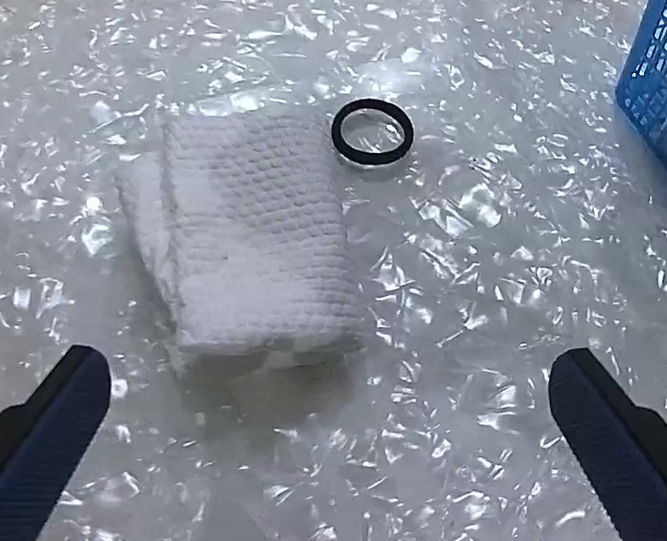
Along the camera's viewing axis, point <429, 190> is 0.280 m out.
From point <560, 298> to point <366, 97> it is 0.166 m.
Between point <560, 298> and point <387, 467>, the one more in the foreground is point <387, 467>.
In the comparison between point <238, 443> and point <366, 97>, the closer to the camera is point <238, 443>.
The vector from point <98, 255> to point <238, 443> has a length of 0.119 m.
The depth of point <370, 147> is 0.291 m.
